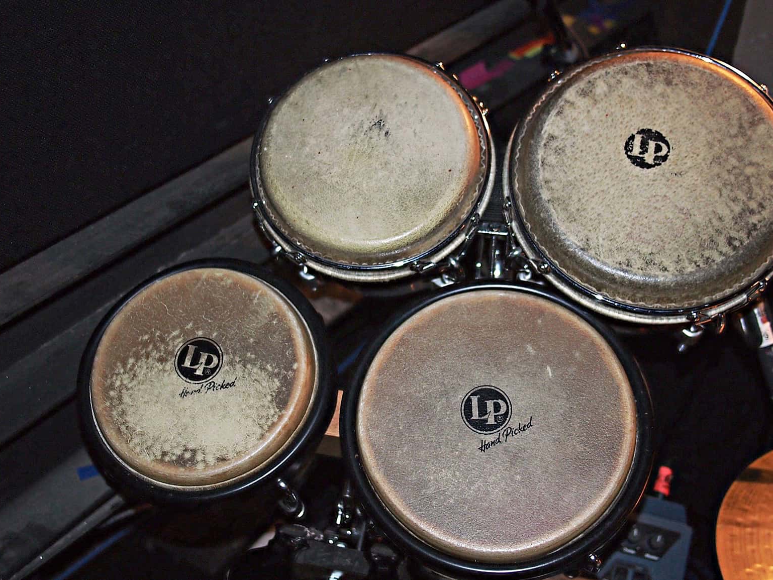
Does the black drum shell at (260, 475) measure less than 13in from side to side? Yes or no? Yes
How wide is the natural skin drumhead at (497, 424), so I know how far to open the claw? Best guess: 8.1in.
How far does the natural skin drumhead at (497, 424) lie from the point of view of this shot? About 21.6in from the camera.
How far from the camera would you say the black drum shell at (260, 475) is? About 22.6in from the camera.
